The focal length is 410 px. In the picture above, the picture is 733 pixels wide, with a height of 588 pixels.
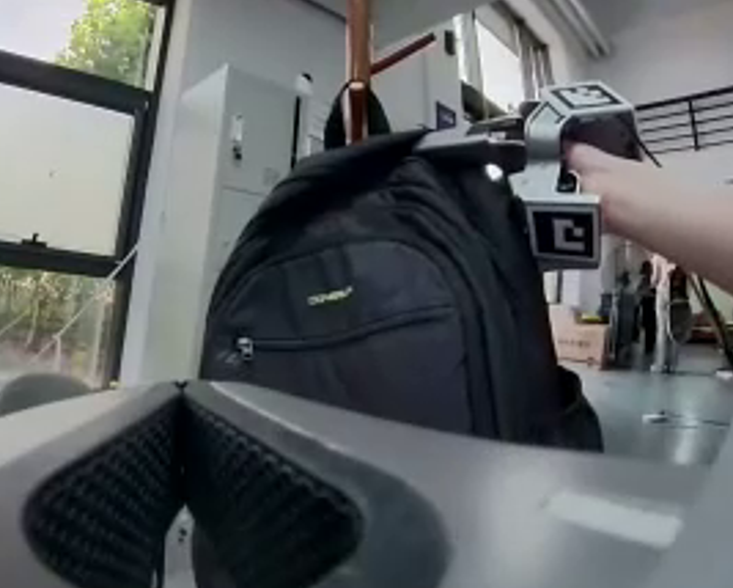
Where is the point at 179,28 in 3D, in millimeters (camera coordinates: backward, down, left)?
(-1608, -1296, 833)

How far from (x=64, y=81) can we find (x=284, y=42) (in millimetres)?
1224

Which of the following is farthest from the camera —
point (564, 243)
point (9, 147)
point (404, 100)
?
point (404, 100)

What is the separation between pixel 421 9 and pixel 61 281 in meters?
2.57

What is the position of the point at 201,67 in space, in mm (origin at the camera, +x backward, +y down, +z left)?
(-1633, -1053, 709)

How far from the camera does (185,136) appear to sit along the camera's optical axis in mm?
1430

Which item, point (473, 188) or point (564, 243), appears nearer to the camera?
point (564, 243)

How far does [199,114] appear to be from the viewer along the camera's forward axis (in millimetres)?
1365

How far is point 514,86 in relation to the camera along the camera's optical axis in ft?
17.23

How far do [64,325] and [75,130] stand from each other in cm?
94.2

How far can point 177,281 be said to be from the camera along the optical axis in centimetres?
139.8

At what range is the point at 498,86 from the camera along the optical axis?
4806mm

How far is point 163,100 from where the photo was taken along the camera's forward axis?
5.473ft

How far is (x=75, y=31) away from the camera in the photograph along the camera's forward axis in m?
1.36

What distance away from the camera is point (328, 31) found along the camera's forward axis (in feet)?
7.38

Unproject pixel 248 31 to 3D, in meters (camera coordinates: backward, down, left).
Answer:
(-1.813, -1.347, 0.523)

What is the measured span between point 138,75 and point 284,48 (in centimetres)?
83.2

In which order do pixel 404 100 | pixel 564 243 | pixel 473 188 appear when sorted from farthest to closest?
1. pixel 404 100
2. pixel 473 188
3. pixel 564 243

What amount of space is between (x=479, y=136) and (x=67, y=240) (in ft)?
5.91

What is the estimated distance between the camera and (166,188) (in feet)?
4.94

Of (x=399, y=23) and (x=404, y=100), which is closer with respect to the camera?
(x=399, y=23)

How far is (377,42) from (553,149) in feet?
8.71

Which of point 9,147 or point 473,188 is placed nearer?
point 473,188
